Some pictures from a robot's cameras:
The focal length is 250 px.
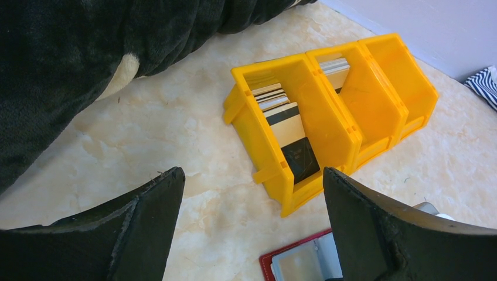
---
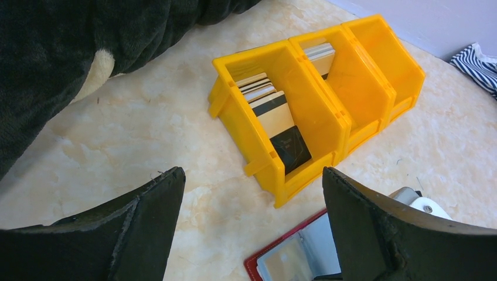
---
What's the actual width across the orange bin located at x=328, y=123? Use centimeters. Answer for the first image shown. 19.1
